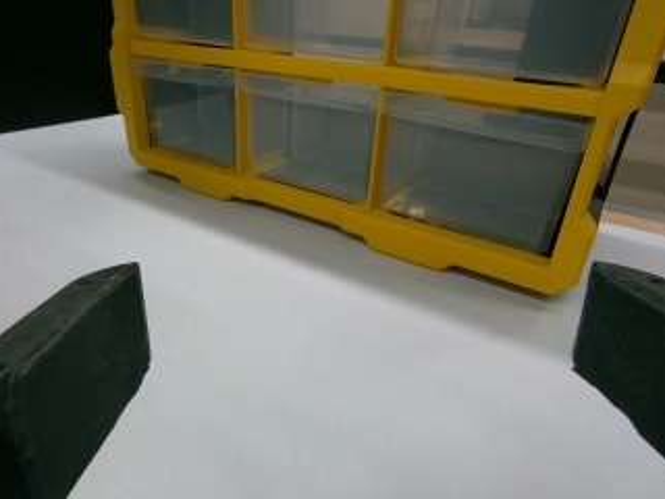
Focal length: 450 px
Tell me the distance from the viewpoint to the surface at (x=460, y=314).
Approximately 0.255 metres.
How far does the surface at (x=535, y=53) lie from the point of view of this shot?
The camera is 0.237 metres from the surface at (x=535, y=53).
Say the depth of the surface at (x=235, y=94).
Estimated at 0.340 metres.
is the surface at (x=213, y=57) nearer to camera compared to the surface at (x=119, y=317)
no
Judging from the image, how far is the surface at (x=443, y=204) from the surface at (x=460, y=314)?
Best guess: 0.077 metres.
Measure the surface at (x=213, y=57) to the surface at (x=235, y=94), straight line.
They're about 0.033 metres apart.
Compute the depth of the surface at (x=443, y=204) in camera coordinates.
Maybe 0.296 metres.
